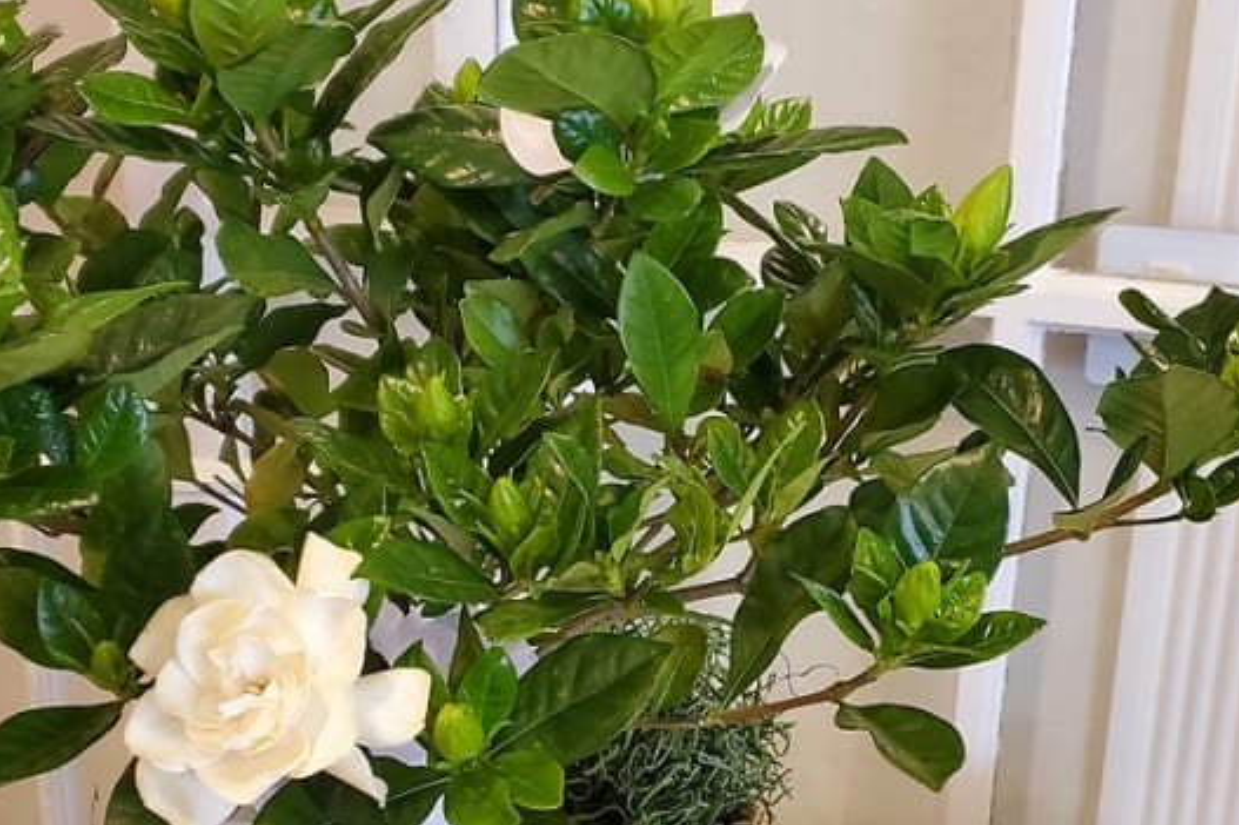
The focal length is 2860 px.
Q1. How far is the white gardenia flower @ (x=262, y=687) to the dried moss @ (x=666, y=823)? Answer in m. Tell me briefly.
A1. About 0.23m apart.

Q2. the camera and the dried moss @ (x=666, y=823) less than 2m apart? (Y/N)
A2. Y

Q3. Which one is more in the foreground, the white gardenia flower @ (x=262, y=687) or the spot at (x=1230, y=823)? Tell me briefly.
A3. Going with the white gardenia flower @ (x=262, y=687).

Q4. How far away from the viewer does the spot at (x=1085, y=678) sit? Answer in m. Tell me briefly.
A4. Approximately 1.32m.

Q5. Camera distance of the spot at (x=1155, y=708)? Answer in m. Tell me briefly.
A5. Maybe 1.29m.

Q6. Would the spot at (x=1033, y=316) be more than 0.5m from the camera in this shot? (Y/N)
A6. Y

Q7. If you measured straight from the spot at (x=1155, y=708) to the spot at (x=1033, y=316) with a ruler, what would you get? Answer in m. Tell me briefly.
A7. Around 0.19m, point to point.

